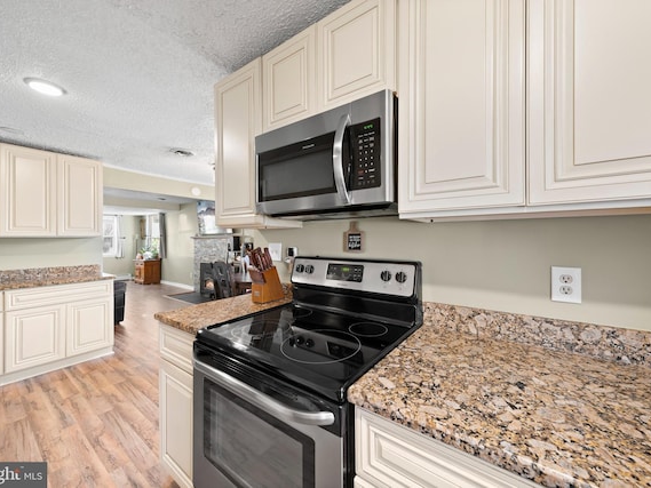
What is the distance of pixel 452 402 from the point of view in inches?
27.0

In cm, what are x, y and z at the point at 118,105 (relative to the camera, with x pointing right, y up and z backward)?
(-149, 100, -217)

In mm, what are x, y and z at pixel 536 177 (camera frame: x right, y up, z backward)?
(575, 181, -788)

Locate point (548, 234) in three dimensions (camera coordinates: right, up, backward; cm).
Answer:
(78, 3, -100)

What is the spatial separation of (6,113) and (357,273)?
294 centimetres

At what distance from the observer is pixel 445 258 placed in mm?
1229

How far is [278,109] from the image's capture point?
1.39m

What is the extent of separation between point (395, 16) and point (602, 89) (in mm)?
696

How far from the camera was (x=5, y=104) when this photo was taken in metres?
2.14

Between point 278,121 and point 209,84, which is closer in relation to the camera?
point 278,121

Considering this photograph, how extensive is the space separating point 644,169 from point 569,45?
1.20ft

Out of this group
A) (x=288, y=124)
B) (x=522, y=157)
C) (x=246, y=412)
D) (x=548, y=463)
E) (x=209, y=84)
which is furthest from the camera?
(x=209, y=84)

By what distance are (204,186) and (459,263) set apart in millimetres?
5128

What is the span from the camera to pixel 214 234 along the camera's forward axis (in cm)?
694

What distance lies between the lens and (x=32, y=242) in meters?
3.25

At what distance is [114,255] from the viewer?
9.84 m

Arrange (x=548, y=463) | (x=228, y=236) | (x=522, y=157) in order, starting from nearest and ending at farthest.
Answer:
1. (x=548, y=463)
2. (x=522, y=157)
3. (x=228, y=236)

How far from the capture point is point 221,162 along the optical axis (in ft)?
5.55

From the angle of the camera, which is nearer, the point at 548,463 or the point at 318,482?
the point at 548,463

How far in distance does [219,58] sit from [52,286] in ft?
9.23

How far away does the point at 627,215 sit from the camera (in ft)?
2.88

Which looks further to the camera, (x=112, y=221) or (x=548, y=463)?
(x=112, y=221)

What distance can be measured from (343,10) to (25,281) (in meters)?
3.95
